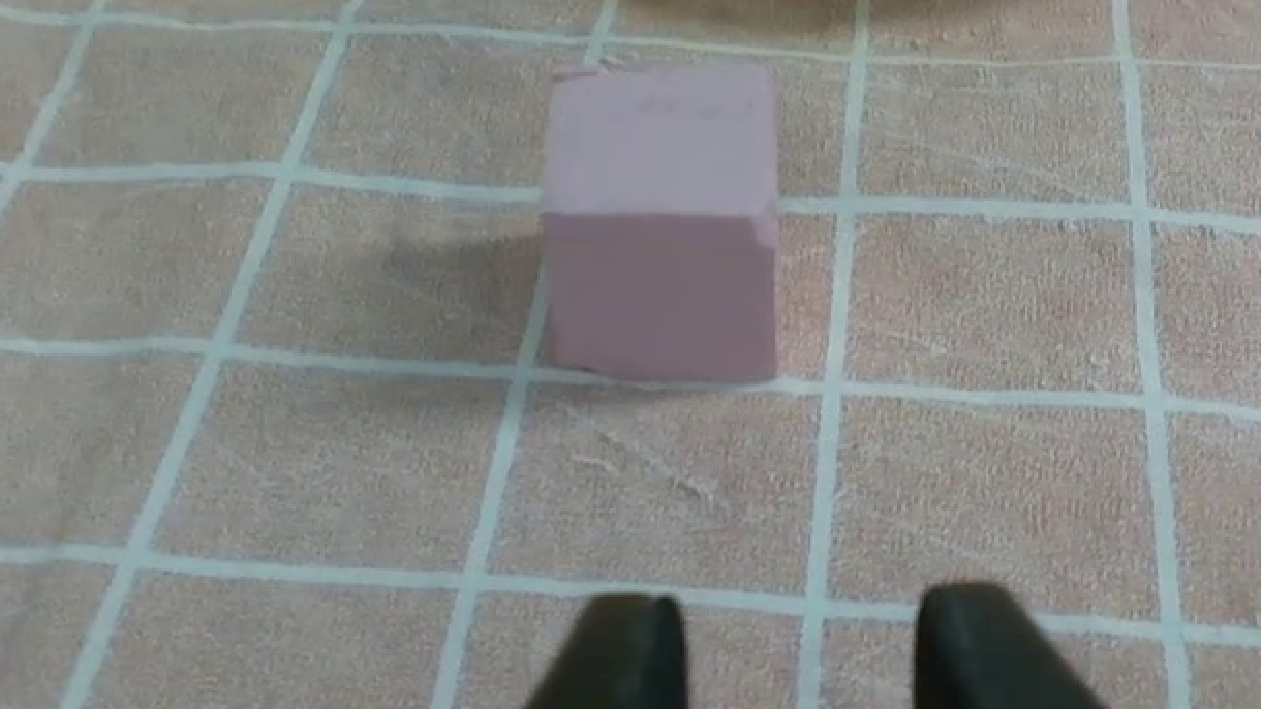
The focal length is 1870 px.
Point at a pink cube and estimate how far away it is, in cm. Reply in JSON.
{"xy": [666, 135], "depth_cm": 27.8}
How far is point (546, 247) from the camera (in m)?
0.270
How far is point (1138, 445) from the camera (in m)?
0.277
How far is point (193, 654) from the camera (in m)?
0.256
